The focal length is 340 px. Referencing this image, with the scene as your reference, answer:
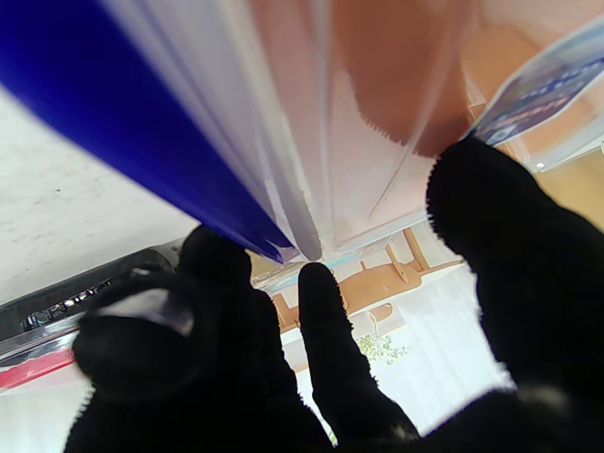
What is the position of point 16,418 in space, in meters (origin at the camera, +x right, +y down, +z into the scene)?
(-0.425, 0.285, 0.506)

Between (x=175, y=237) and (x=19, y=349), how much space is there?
0.411ft

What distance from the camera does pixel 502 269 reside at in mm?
60

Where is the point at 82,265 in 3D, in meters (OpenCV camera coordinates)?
(-0.157, 0.028, 0.248)

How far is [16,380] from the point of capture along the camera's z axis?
249 mm

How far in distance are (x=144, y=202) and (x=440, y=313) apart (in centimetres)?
52.0

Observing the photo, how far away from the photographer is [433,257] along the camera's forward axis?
24.51 inches

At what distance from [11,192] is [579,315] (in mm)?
192

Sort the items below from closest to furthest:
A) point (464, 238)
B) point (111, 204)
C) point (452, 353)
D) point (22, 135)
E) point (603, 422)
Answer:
1. point (603, 422)
2. point (464, 238)
3. point (22, 135)
4. point (111, 204)
5. point (452, 353)

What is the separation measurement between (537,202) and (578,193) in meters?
0.808

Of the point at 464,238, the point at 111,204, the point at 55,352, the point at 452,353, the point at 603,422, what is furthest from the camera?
the point at 452,353

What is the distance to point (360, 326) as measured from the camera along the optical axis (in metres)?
0.553

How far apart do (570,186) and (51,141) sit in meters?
0.849

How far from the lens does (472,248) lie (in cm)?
6.7

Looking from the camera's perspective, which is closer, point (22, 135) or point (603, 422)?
point (603, 422)

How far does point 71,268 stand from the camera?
0.244 meters

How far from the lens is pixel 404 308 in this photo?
22.56 inches

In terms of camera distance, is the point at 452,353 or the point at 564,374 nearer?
the point at 564,374

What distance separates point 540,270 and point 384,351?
1.735ft

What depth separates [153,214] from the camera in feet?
0.717

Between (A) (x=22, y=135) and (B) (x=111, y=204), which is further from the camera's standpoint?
(B) (x=111, y=204)

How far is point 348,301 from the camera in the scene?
0.569 meters

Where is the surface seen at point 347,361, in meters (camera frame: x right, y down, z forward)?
(0.016, 0.048, 0.121)
